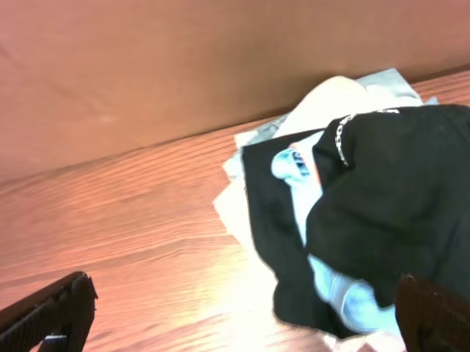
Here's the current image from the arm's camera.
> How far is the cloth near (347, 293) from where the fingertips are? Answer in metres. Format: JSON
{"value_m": 0.192}
